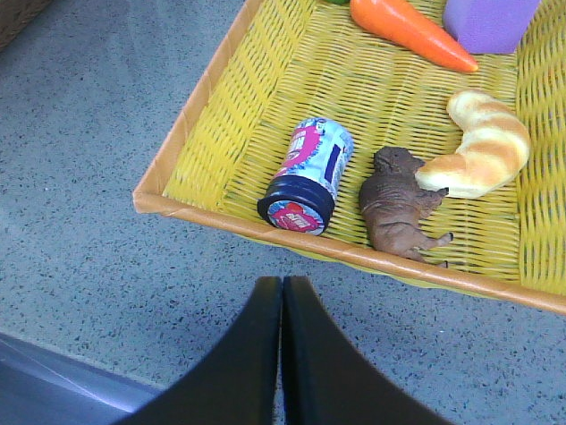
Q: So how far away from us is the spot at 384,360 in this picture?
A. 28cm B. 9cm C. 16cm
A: A
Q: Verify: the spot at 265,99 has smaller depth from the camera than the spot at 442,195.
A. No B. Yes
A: A
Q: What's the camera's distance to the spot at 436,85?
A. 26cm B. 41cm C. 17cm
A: B
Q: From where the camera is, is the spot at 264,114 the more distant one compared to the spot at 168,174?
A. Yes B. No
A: A
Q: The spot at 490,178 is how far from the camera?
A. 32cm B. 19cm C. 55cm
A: A
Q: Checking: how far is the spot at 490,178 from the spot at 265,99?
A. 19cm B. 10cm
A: A
